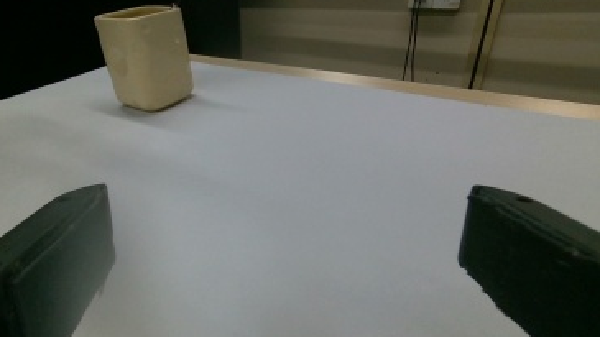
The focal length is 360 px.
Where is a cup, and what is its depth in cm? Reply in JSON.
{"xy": [143, 38], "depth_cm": 38.8}
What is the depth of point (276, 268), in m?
0.209
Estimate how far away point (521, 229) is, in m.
0.069
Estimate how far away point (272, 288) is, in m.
0.197
